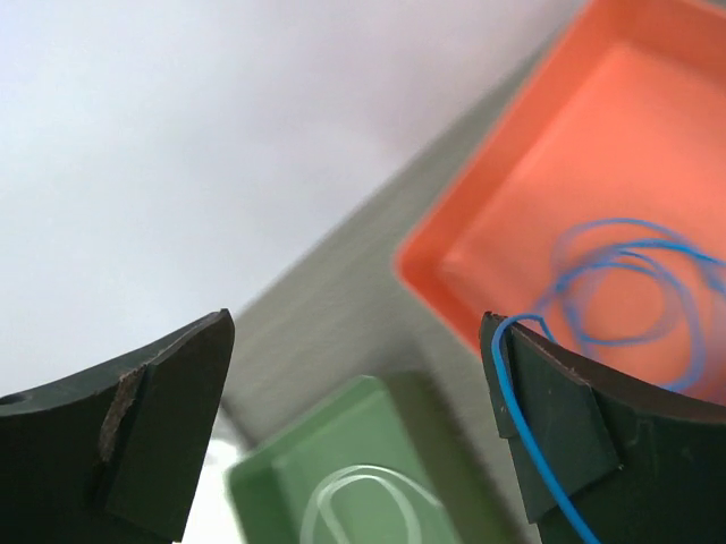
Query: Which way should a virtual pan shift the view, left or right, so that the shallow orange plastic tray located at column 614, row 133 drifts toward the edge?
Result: Left
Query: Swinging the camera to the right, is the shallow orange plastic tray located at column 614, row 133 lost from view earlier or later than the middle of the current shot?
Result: Later
